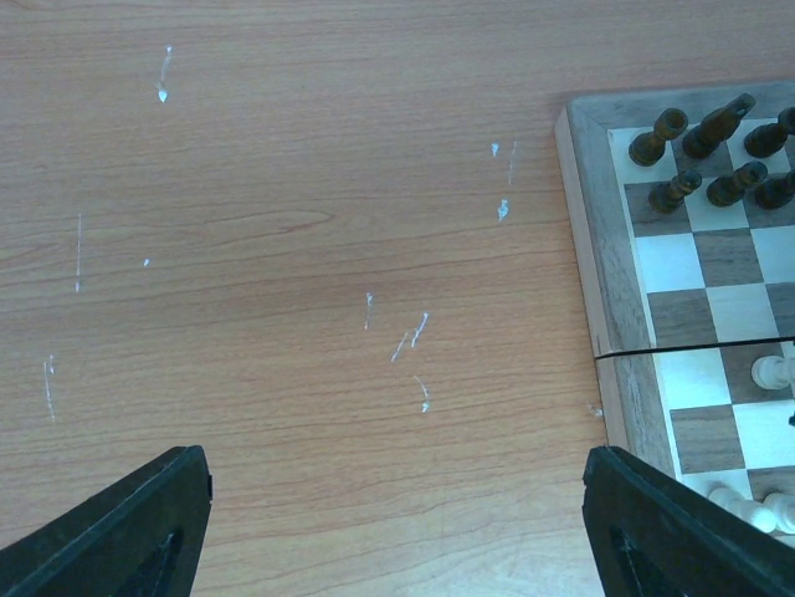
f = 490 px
Report fingertip-to-pawn seen at 727,189 range. Give it in centimeters.
About 24.3 cm.

Report fingertip-to-board seen at 688,289 range. Give it in centimeters.
About 21.4 cm.

